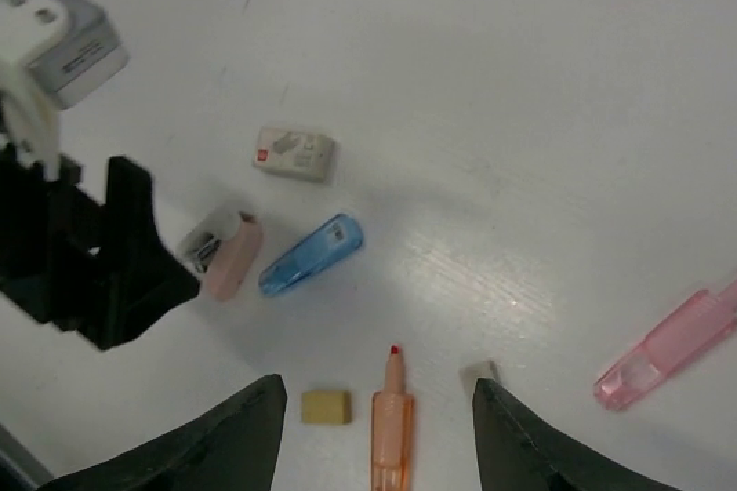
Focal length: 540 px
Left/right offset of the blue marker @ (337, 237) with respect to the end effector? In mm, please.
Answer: left: 36 millimeters
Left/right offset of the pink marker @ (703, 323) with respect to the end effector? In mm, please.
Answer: right: 170 millimeters
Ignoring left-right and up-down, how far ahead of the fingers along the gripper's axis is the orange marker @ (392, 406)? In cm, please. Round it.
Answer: 10 centimeters
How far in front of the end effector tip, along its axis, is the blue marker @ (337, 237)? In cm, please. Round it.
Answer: 20 centimeters
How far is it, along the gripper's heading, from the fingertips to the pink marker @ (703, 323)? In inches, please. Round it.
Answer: 4 inches
